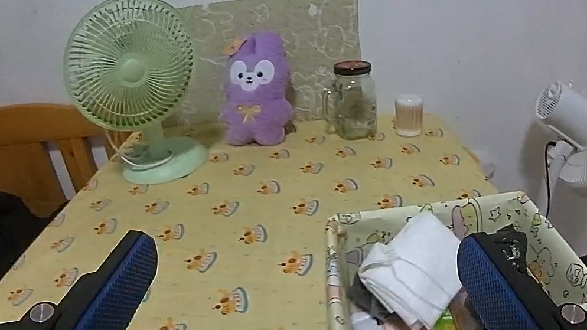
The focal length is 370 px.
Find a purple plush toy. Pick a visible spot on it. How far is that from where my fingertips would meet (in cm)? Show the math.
Where the fingertips would meet: at (309, 232), depth ≈ 12.9 cm
Purple plush toy: at (256, 93), depth ≈ 68.0 cm
Forward = object depth − fingertip depth = 68.0 − 12.9 = 55.1 cm
Right of the fingertips ≈ -9.6 cm
Down from the fingertips ≈ -10.8 cm
Distance = √(forward² + right² + down²) = √(55.1² + (-9.6)² + (-10.8)²) = 57.0 cm
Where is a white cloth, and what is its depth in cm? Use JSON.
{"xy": [412, 267], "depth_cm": 25.0}
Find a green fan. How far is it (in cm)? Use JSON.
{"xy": [131, 91], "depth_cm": 49.3}
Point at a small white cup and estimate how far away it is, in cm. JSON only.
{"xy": [409, 114], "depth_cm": 67.1}
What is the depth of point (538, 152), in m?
0.835
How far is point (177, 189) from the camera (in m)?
0.570
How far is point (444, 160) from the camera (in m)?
0.580
